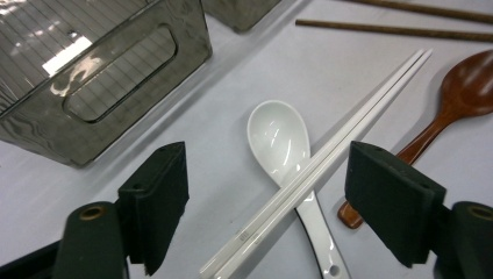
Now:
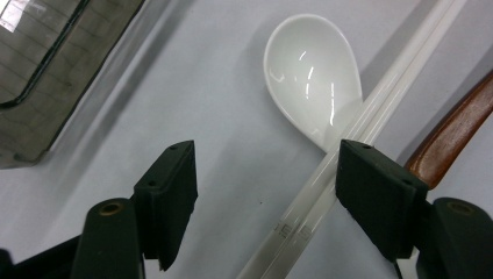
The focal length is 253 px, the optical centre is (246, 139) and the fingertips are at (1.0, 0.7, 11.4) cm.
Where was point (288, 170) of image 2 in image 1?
[254, 200]
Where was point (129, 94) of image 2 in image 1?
[158, 133]
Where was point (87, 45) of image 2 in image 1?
[141, 100]
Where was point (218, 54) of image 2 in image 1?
[222, 117]
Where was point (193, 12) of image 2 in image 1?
[212, 91]
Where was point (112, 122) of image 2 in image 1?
[141, 149]
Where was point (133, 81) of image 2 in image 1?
[163, 126]
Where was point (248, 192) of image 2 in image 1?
[223, 212]
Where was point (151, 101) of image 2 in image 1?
[171, 140]
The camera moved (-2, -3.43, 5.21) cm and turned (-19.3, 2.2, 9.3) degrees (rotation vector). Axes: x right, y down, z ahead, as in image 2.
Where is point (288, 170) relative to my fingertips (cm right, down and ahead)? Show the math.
Same point in image 1: (254, 200)
Lens distortion: small
Without the rotation = (254, 200) rotated by (19.3, -2.2, -9.3) degrees = (247, 113)
Disparity in y = 113 - 170 = -57 px
Pixels from centre = 113 - 139 = -26 px
Depth = (focal length * move down - pixels from centre * move ahead) / disparity = (253 * (-3.43) - (-26) * 5.21) / (-57) = (-867.79 - (-135.46)) / (-57) = -732.33 / (-57) = 12.8 cm
Right of the camera = (x - centre x) * depth / focal length = (288 - 246) * 12.8 / 253 = 2.1 cm
Down from the camera = (y - centre y) * depth / focal length = (170 - 139) * 12.8 / 253 = 1.6 cm
From the fingertips = (right, down, depth) - fingertips = (2.1, 1.6, 12.8) - (1.0, 0.7, 11.4) = (1.1, 0.9, 1.4) cm
Between the fingers? maybe
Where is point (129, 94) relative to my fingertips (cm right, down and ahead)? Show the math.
Same point in image 1: (158, 133)
Lens distortion: small
Without the rotation = (158, 133) rotated by (19.3, -2.2, -9.3) degrees = (134, 60)
Disparity in y = 60 - 94 = -34 px
Pixels from centre = 60 - 139 = -79 px
Depth = (focal length * move down - pixels from centre * move ahead) / disparity = (253 * (-3.43) - (-79) * 5.21) / (-34) = (-867.79 - (-411.59)) / (-34) = -456.2 / (-34) = 13.4 cm
Right of the camera = (x - centre x) * depth / focal length = (129 - 246) * 13.4 / 253 = -6.2 cm
Down from the camera = (y - centre y) * depth / focal length = (94 - 139) * 13.4 / 253 = -2.4 cm
From the fingertips = (right, down, depth) - fingertips = (-6.2, -2.4, 13.4) - (1.0, 0.7, 11.4) = (-7.2, -3.1, 2.0) cm
Between the fingers? no
